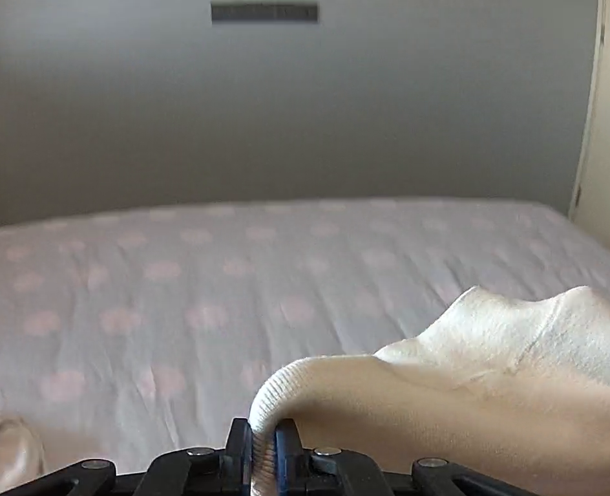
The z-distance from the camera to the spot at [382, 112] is 2012 mm.
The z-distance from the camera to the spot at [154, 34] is 1720 mm.
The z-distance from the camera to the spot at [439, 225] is 1245 mm.
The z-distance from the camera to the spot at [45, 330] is 765 mm.
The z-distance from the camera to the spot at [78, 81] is 1725 mm.
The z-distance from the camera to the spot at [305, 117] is 1968 mm.
